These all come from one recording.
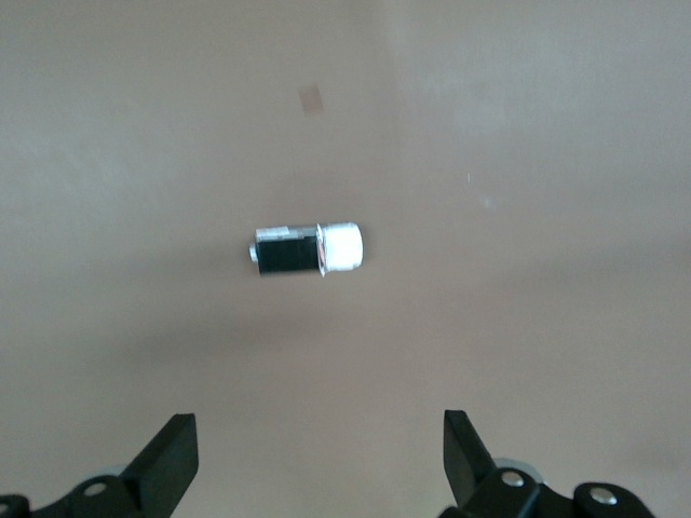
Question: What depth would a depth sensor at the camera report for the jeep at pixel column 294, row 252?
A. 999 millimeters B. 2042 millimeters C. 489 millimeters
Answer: C. 489 millimeters

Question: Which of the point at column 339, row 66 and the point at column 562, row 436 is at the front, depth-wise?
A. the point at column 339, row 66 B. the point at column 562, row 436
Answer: A. the point at column 339, row 66

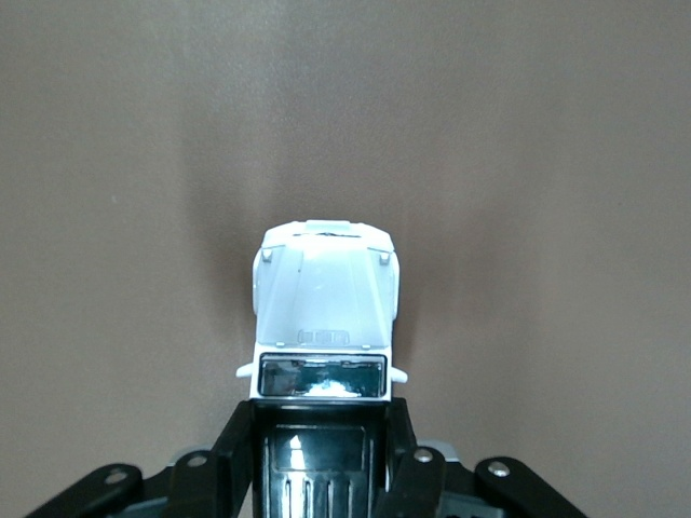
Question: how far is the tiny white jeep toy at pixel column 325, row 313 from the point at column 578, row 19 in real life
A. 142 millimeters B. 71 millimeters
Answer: A. 142 millimeters

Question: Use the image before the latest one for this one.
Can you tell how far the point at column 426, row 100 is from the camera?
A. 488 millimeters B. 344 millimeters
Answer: A. 488 millimeters

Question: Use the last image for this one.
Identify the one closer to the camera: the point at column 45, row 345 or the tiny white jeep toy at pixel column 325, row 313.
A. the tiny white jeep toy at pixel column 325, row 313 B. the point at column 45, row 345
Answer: A. the tiny white jeep toy at pixel column 325, row 313

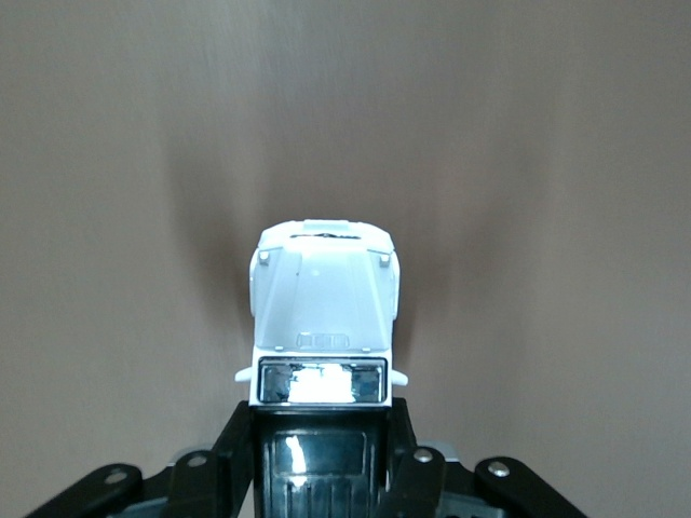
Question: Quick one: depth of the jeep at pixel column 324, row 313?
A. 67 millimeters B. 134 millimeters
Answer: B. 134 millimeters

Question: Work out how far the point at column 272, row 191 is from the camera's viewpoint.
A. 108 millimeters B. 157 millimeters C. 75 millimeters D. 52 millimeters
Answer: B. 157 millimeters

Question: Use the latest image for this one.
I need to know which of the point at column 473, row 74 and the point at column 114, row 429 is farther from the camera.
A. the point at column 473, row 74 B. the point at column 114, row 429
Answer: B. the point at column 114, row 429

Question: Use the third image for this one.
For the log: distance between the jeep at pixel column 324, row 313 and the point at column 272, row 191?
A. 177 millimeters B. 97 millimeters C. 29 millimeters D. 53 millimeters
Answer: D. 53 millimeters

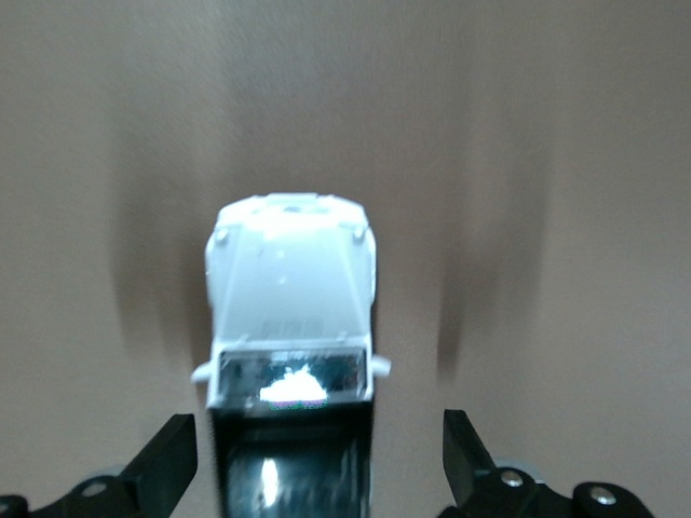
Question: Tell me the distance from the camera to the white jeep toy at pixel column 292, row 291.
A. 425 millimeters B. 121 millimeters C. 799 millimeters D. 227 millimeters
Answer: B. 121 millimeters

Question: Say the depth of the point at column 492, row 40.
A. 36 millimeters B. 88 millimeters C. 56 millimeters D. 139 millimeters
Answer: D. 139 millimeters

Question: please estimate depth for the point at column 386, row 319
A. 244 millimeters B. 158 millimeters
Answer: B. 158 millimeters

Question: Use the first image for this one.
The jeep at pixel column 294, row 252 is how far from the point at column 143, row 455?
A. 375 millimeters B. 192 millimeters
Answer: A. 375 millimeters

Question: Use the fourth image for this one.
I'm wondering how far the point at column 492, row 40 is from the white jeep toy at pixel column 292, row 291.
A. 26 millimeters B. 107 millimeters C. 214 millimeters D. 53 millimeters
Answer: B. 107 millimeters

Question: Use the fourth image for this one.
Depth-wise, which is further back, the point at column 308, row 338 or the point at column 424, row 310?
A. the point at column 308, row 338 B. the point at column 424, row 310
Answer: B. the point at column 424, row 310

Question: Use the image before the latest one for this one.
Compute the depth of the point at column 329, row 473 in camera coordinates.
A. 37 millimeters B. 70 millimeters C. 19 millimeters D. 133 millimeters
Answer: D. 133 millimeters

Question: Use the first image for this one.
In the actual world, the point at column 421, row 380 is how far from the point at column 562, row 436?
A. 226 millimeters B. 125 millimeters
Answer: A. 226 millimeters

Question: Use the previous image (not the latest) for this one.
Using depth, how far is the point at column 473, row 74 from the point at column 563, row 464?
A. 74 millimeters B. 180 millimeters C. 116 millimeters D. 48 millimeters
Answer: B. 180 millimeters

